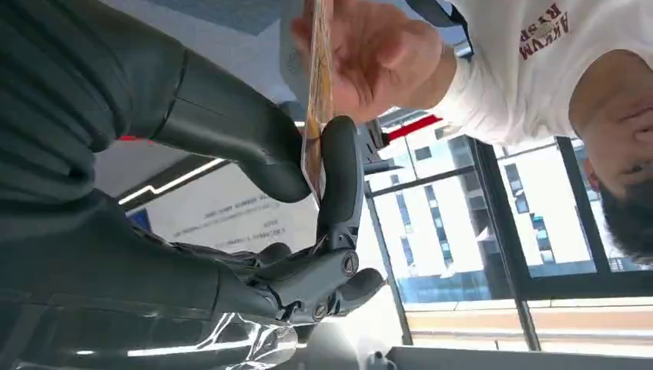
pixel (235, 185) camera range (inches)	132.0
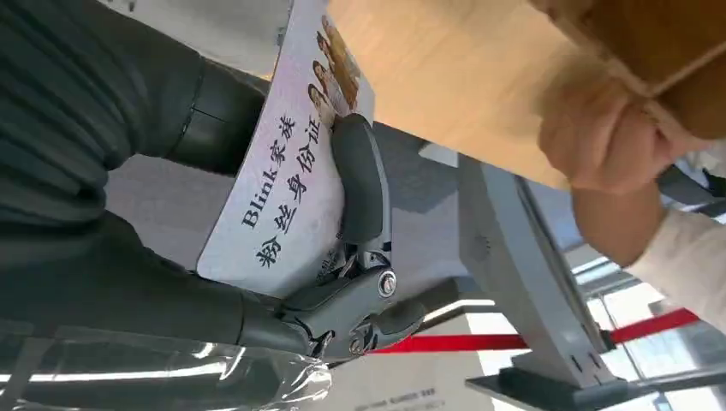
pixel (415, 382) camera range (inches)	115.6
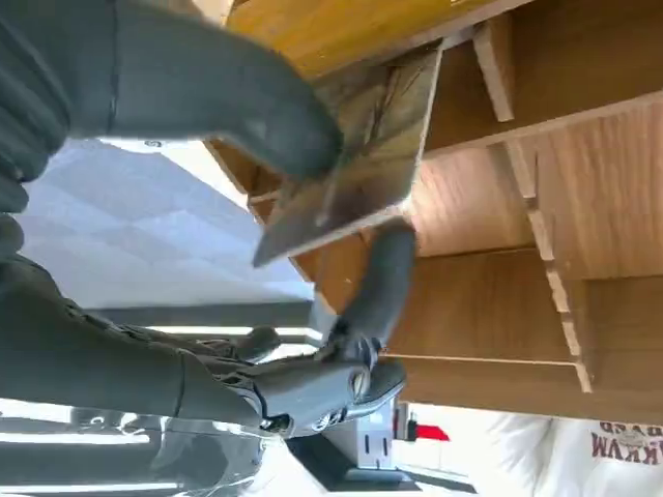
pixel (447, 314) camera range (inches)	8.7
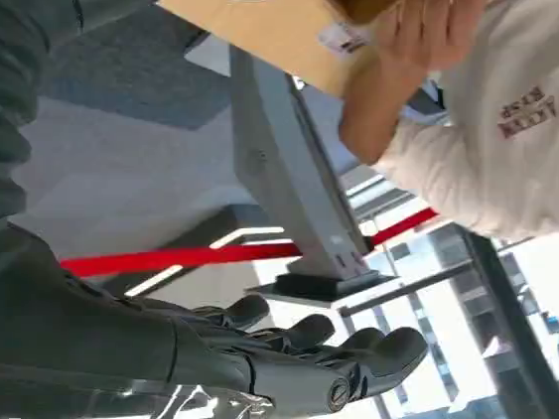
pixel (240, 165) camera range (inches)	57.1
